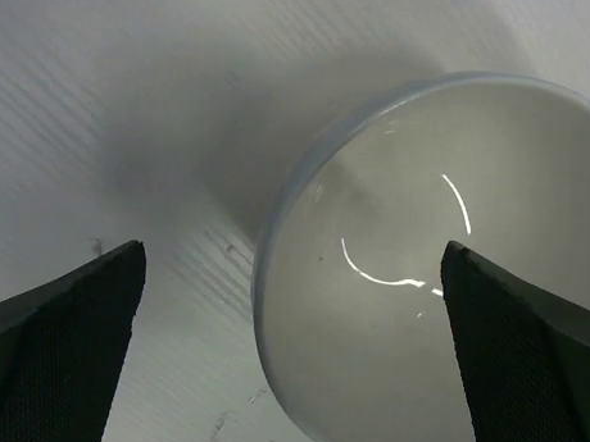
Relative to the camera, the plain white bowl @ (371, 333) sits at a depth of 0.197 metres.
The depth of the surface at (193, 95) is 0.164 metres.
Relative to the camera, the surface at (128, 434) sits at a depth of 0.197 metres.
From the surface at (445, 276) to the plain white bowl @ (371, 333) it is 0.059 metres.
The surface at (445, 276) appears at a camera distance of 0.147 metres.
Depth-wise, the surface at (185, 78) exceeds the surface at (126, 310) by 0.021 metres.
The camera depth at the surface at (205, 264) is 0.183 metres.
